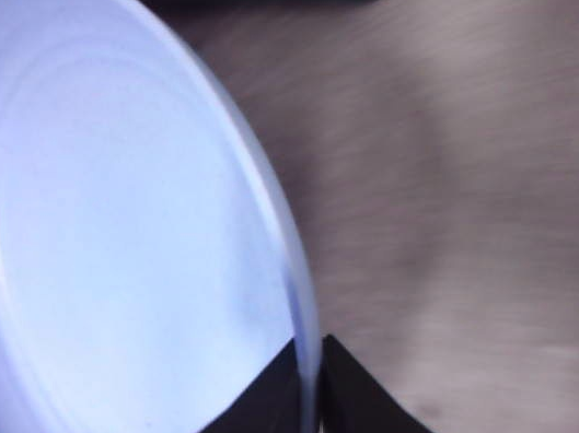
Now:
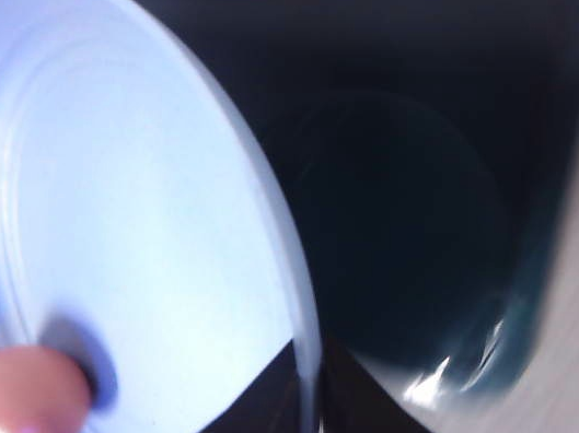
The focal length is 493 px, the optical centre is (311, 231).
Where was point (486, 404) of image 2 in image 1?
[363, 19]
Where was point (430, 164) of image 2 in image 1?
out of view
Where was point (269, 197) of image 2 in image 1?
moved
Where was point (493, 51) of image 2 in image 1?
out of view
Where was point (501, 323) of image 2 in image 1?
out of view
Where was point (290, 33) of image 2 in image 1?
out of view
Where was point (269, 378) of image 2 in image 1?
on the gripper
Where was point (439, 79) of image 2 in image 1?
out of view
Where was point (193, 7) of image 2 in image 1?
out of view
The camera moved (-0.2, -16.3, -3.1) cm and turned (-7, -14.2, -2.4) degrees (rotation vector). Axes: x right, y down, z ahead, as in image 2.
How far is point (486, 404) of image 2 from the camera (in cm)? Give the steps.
In image 1: (363, 19)
Lens distortion: small
Corrected for the turn = (363, 19) rotated by (7, 14.2, 2.4) degrees = (512, -68)
Shift in y = -68 − 404 = -472 px
Pixels from centre = -68 − 231 = -299 px
Depth = (focal length × move down − pixels from centre × move ahead) / shift = (493 × (-16.3) − (-299) × (-3.1)) / (-472) = (-8035.9 − 926.9) / (-472) = -8962.8 / (-472) = 19.0 cm
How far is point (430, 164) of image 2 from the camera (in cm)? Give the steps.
In image 1: out of view, so can't triangulate
Depth by eye ≈ 18.7 cm
